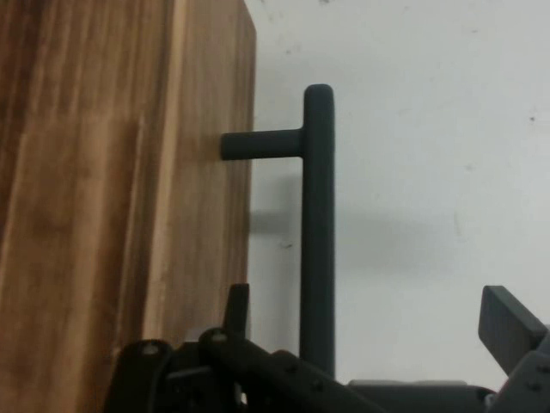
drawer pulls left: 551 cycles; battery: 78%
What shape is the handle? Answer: It is a long, straight bar with a short post joining it to the wood.
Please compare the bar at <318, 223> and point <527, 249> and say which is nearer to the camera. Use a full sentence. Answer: Of the bar at <318, 223> and point <527, 249>, the camera is closer to the bar at <318, 223>.
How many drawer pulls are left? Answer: 551 cycles
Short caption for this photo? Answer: Gripper near a dark handle on wood
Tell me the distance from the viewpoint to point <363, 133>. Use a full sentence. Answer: Along the camera's viewing axis, point <363, 133> is 319 mm out.
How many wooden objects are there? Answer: One
